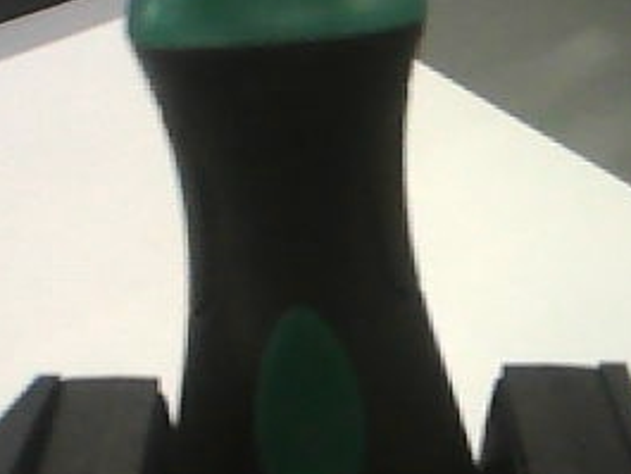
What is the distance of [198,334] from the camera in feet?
0.343

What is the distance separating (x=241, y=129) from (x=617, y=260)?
673mm

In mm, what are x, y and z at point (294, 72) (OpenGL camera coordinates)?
(-2, 13, -95)

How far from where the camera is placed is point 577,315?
0.703 meters

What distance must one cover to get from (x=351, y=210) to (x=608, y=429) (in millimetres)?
28

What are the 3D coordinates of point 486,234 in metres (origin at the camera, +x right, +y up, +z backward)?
(0.111, 0.002, -0.764)

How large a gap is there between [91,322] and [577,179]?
33.9 centimetres

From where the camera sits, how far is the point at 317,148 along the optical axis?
0.321 ft

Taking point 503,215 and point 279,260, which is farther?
point 503,215

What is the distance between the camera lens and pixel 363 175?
9.9 centimetres

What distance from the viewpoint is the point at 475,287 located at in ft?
2.383

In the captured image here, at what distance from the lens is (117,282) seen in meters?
0.738

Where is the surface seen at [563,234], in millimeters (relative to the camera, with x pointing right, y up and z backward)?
(160, 2, -761)

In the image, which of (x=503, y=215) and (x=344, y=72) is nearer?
(x=344, y=72)

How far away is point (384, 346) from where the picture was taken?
101 millimetres

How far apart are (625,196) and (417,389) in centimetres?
71.3

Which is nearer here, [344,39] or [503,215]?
[344,39]

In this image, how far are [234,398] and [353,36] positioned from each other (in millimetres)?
32

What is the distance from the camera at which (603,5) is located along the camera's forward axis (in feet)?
8.500

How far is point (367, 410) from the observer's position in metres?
0.100

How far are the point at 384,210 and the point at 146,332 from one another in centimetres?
61.3
